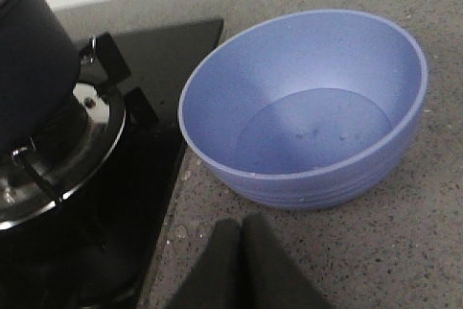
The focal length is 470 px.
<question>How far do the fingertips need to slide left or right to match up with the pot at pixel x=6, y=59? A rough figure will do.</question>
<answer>left by 6 inches</answer>
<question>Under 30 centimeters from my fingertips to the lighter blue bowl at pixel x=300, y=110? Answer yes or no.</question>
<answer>yes</answer>
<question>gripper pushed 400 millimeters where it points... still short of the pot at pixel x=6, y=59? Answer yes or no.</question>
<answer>no</answer>
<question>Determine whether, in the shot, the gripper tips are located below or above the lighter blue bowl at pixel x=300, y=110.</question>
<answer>below</answer>
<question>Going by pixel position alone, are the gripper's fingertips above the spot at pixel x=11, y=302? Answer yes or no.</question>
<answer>yes</answer>
